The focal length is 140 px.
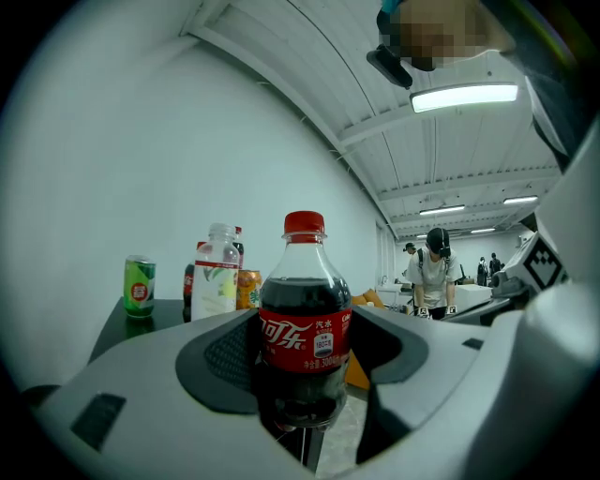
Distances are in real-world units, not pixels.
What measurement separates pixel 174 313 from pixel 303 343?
16.31 inches

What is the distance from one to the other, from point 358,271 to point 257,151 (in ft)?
6.052

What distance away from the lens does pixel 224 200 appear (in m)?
0.652

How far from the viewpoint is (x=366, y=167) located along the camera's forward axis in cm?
198.7

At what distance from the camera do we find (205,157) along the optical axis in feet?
1.898

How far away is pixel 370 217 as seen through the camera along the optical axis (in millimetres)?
2574

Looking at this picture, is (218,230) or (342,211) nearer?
(218,230)

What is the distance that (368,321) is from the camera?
0.078m

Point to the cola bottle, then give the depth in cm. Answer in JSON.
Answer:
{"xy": [305, 320], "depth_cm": 7.7}

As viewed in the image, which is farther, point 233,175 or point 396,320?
point 233,175

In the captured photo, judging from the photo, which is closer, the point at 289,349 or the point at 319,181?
the point at 289,349

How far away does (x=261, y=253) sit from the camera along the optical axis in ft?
2.592

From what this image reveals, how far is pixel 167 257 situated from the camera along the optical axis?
17.45 inches

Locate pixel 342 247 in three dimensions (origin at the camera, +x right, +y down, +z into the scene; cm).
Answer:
(49.0, 8.6, 155.6)

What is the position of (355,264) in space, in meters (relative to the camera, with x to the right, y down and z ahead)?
(0.760, 0.343, 1.813)

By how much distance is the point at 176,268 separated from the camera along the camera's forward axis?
46.7 cm

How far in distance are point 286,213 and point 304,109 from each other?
42.90 inches

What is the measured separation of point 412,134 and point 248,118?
1.851 metres
